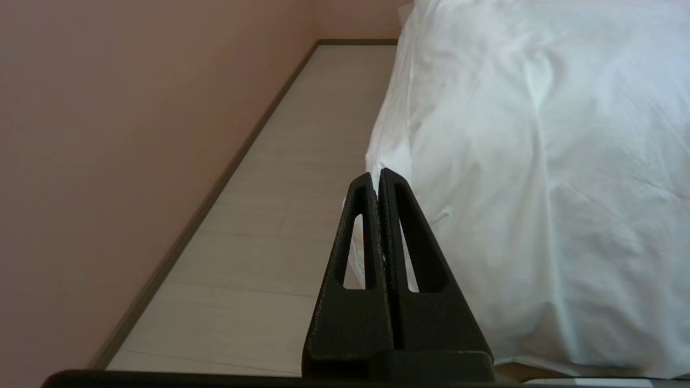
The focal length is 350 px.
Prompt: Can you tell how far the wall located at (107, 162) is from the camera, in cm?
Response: 77.3 cm.

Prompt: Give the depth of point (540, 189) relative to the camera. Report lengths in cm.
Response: 44.8 cm.

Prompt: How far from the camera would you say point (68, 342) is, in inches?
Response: 27.4 in.

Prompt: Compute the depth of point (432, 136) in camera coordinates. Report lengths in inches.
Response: 18.3 in.

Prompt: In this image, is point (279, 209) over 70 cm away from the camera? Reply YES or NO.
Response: YES.

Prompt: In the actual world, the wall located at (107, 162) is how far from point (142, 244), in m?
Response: 0.235 m.

